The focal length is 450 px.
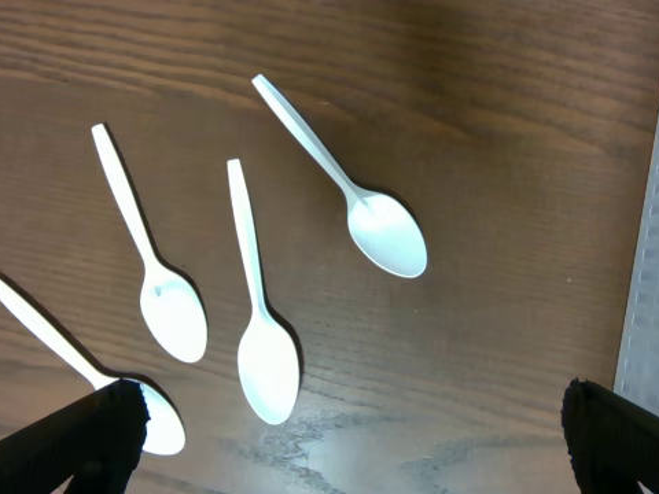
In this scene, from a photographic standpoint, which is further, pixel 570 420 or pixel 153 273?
pixel 153 273

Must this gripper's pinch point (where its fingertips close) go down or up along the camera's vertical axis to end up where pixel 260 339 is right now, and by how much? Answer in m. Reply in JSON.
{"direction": "down", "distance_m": 0.025}

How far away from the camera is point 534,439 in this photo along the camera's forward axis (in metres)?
0.271

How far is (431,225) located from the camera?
283 mm

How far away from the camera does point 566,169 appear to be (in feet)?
0.915

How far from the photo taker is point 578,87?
0.281 metres

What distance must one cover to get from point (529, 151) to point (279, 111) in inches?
6.47

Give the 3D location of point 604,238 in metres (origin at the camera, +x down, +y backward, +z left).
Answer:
(-0.006, -0.275, -0.176)

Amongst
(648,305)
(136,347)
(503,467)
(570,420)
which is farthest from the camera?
(136,347)

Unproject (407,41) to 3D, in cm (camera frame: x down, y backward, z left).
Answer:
(-13.5, -29.1, -5.1)

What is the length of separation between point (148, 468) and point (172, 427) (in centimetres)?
3.1

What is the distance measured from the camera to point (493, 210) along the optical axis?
281 millimetres

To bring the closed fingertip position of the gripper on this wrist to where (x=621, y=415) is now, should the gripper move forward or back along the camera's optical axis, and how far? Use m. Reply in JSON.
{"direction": "back", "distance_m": 0.022}

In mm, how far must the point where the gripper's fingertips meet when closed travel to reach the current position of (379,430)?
203

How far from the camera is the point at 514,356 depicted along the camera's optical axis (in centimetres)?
27.5

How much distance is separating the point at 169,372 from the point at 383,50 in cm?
25.2

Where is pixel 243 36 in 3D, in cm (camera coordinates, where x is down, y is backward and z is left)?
(-14.1, -30.0, 5.7)

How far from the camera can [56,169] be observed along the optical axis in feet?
0.998

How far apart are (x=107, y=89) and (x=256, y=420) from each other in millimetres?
240

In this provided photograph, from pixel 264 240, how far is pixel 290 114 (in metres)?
0.084

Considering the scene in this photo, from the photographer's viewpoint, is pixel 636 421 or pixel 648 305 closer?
pixel 636 421

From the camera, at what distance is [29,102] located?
12.15 inches

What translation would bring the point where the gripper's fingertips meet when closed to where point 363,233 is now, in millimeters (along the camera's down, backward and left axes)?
(-42, -185, -18)

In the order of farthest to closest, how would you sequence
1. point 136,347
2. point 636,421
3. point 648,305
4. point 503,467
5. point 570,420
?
1. point 136,347
2. point 503,467
3. point 648,305
4. point 570,420
5. point 636,421

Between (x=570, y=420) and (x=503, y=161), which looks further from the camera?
(x=503, y=161)

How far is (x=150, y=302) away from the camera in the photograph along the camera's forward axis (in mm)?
292

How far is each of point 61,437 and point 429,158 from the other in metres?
0.255
